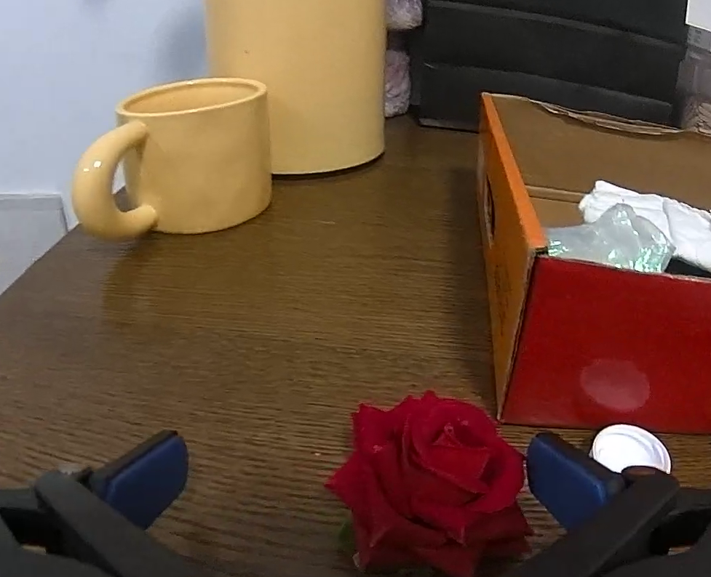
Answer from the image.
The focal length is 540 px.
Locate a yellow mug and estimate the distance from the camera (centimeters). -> (193, 158), 29 centimetres
